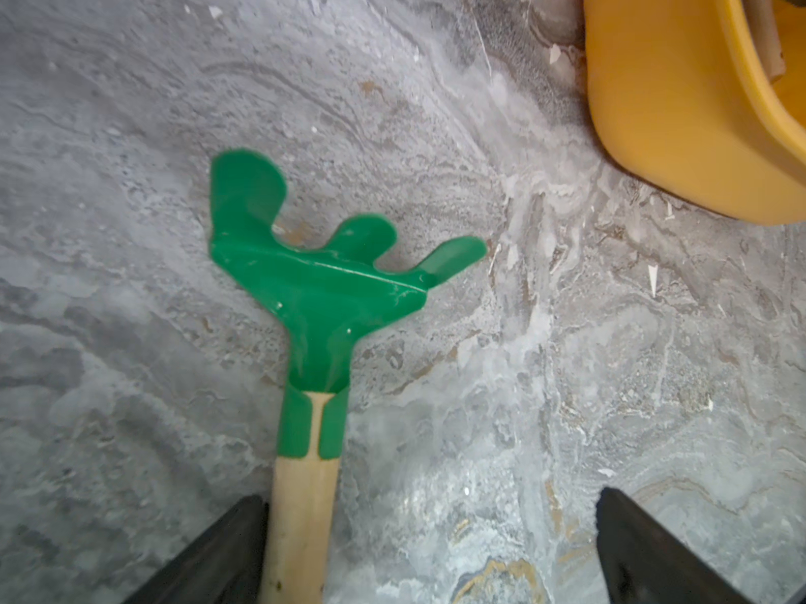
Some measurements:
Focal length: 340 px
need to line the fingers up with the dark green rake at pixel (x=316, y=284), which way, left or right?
Left!

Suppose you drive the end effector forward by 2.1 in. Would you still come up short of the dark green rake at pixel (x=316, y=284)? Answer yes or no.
No.

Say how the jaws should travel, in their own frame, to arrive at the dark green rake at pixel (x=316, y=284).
1.3 in to the left, then 2.0 in up, then 1.0 in forward.

